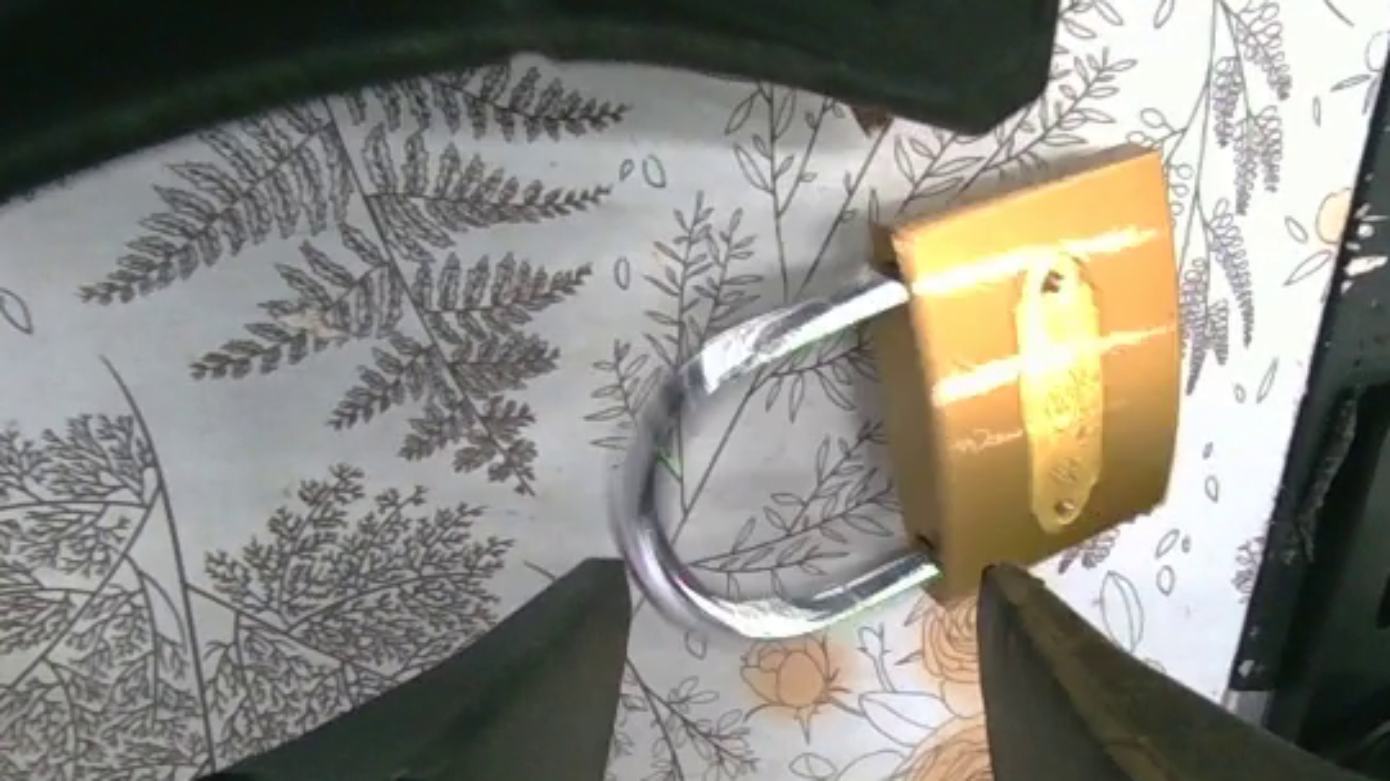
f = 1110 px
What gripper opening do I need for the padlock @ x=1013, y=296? 2.3 inches.
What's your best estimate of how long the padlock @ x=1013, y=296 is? 4.0 inches.
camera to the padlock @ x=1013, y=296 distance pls 6.8 inches.
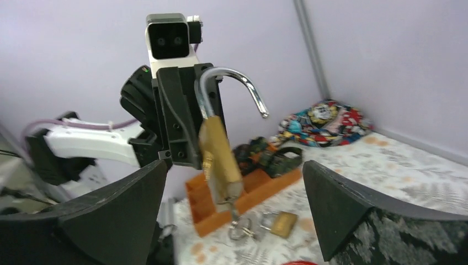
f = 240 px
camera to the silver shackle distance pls 9.8 inches.
